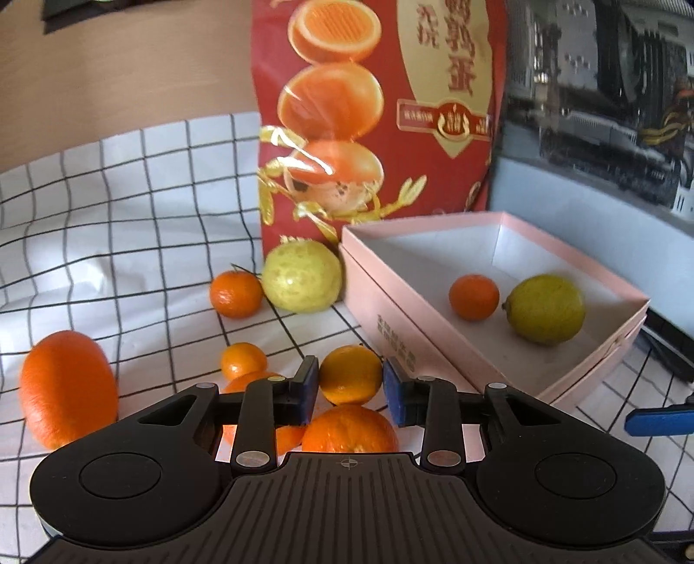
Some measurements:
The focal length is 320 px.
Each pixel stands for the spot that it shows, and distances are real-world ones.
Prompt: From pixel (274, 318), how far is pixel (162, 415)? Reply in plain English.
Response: Roughly 19.5 centimeters.

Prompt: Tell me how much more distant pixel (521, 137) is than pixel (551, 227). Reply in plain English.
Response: About 5.5 centimeters.

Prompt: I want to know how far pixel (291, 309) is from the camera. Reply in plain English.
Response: Looks like 25.5 centimeters.

